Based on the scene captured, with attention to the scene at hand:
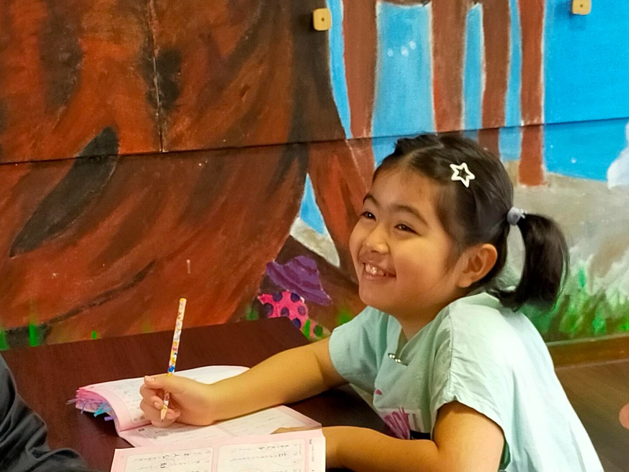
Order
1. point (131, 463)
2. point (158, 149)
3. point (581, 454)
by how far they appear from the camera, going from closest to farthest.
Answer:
1. point (131, 463)
2. point (581, 454)
3. point (158, 149)

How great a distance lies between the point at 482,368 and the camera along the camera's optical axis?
4.59ft

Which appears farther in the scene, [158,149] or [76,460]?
[158,149]

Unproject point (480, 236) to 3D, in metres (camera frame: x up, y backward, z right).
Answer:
(0.00, -1.67, 0.25)

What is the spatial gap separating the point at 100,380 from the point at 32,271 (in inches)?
54.4

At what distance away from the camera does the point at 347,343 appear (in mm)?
1723

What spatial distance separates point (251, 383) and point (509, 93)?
196cm

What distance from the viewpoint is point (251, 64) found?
3081 mm

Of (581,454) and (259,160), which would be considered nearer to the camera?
(581,454)

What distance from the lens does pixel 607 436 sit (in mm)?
3169

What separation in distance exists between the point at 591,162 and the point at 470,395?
2.33 meters

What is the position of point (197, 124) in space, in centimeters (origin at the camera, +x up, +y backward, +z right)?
(31, -307, -33)

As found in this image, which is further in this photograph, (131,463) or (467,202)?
(467,202)

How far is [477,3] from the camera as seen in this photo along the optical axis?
326 cm

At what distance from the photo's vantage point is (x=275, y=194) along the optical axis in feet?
10.5

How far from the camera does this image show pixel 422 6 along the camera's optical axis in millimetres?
3214

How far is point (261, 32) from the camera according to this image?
307 cm

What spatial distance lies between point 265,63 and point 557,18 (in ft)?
3.01

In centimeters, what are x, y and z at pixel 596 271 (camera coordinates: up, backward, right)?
(-12, -366, 93)

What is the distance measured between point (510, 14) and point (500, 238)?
1741 mm

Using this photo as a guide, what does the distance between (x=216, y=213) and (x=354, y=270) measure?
46 cm

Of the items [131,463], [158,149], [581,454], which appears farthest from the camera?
[158,149]

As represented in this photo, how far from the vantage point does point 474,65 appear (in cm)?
330
